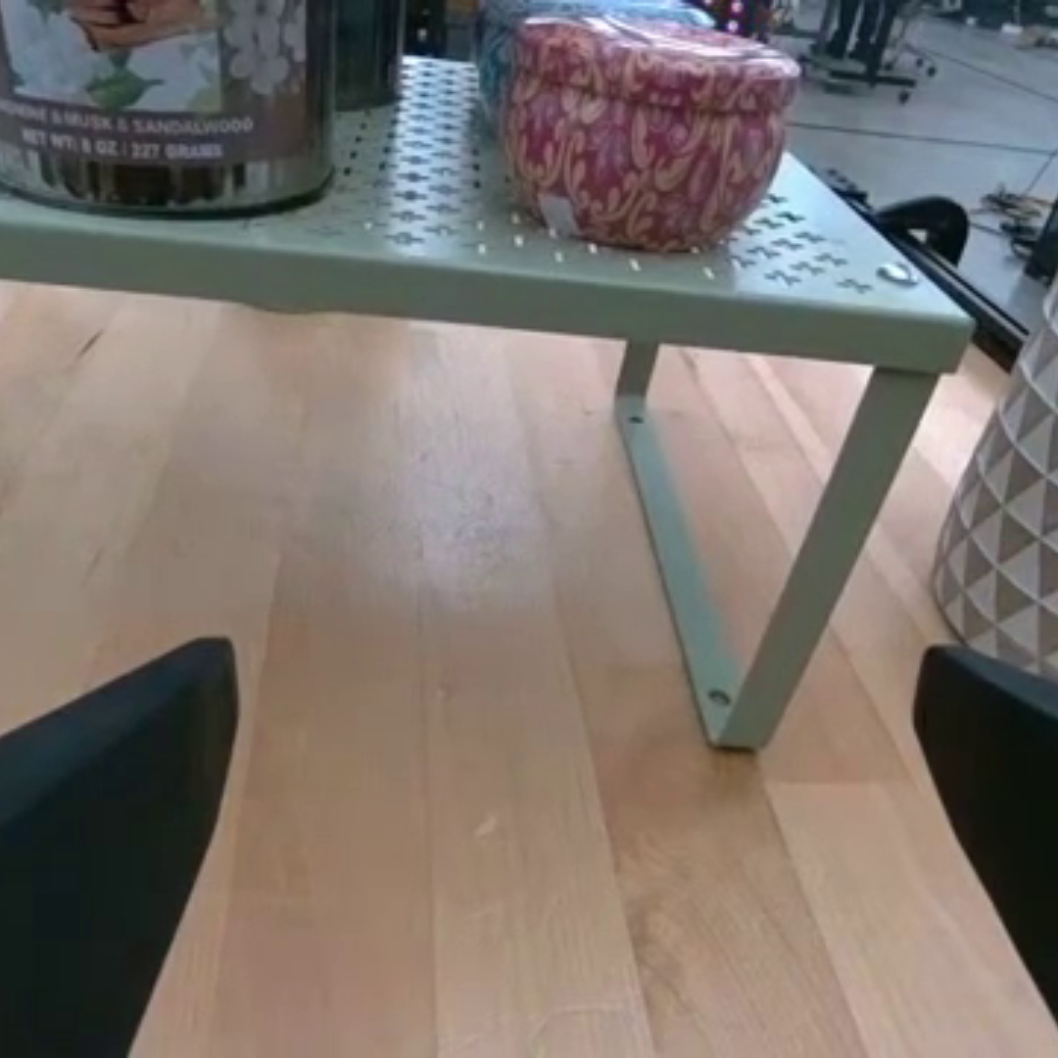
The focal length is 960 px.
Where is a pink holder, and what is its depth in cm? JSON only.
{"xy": [650, 101], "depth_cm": 18.4}
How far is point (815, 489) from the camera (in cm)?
39.9
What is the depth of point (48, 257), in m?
0.178
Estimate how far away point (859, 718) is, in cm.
29.2
